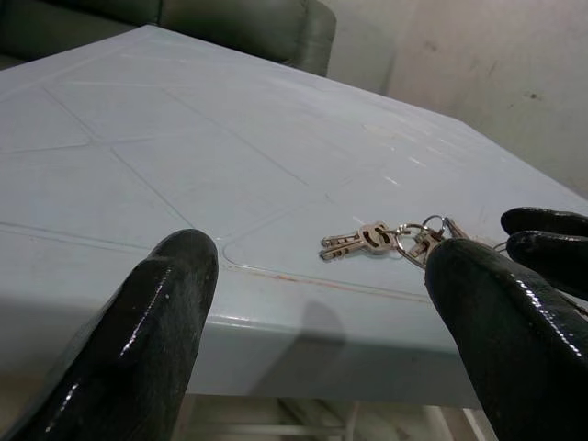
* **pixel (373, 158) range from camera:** 387 millimeters
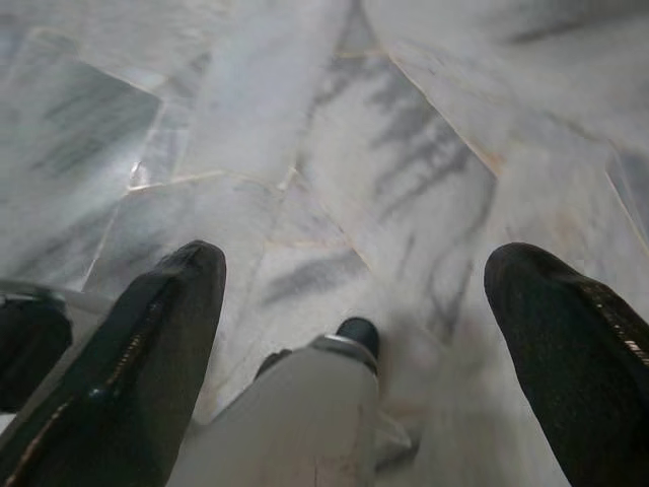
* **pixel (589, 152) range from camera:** 608 millimeters
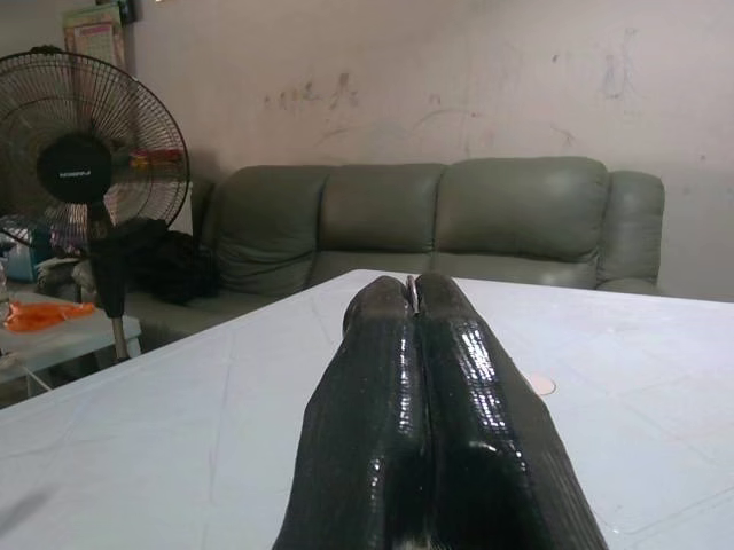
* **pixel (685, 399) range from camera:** 387 millimeters
